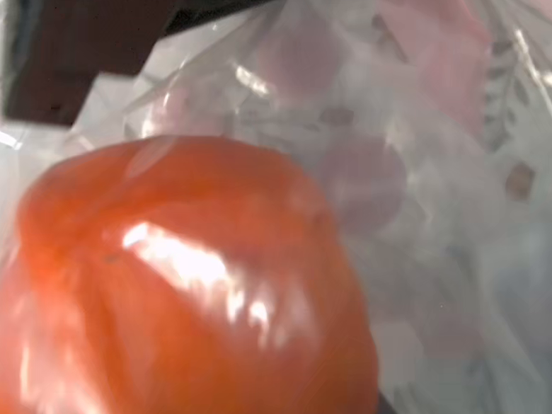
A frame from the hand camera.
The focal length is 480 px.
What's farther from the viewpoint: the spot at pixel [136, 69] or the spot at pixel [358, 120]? spot at pixel [358, 120]
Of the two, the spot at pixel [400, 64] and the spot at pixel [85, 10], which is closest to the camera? spot at pixel [85, 10]
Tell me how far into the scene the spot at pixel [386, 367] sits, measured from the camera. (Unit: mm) 150
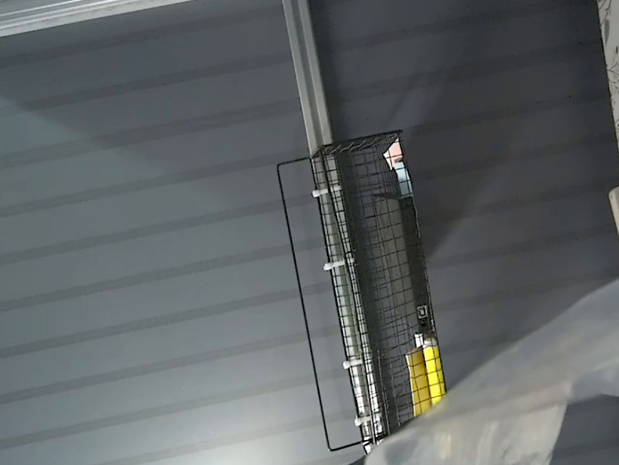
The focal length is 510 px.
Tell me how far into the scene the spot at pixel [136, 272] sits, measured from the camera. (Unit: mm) 736
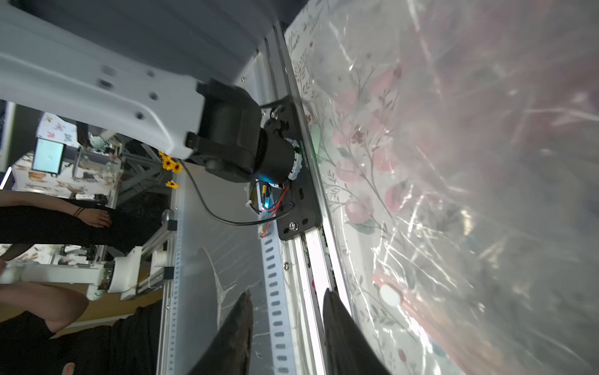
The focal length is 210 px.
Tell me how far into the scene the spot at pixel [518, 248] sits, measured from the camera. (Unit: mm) 136
